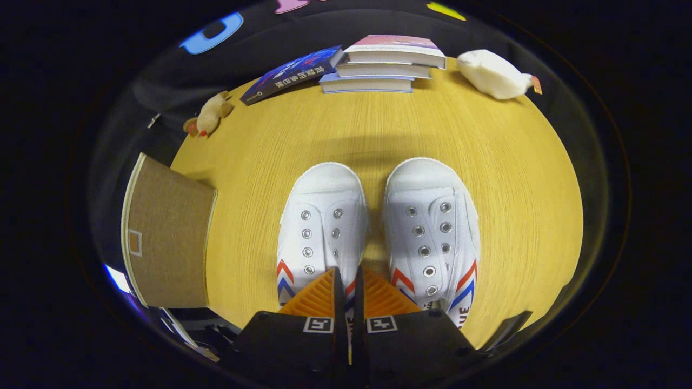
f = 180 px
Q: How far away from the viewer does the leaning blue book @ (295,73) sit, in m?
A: 0.25 m from the camera.
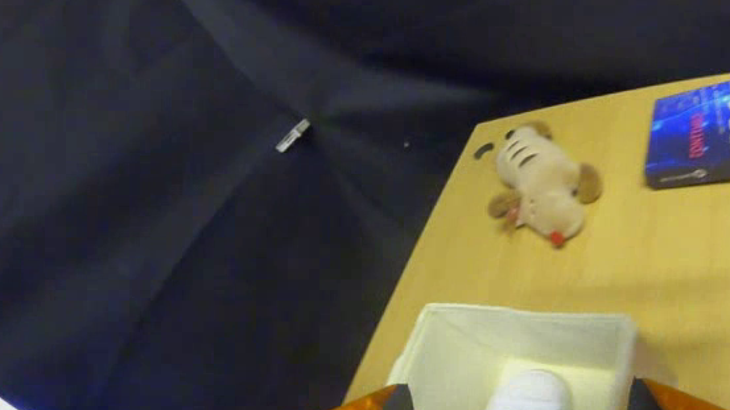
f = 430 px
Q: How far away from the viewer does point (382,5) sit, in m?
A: 0.78 m from the camera.
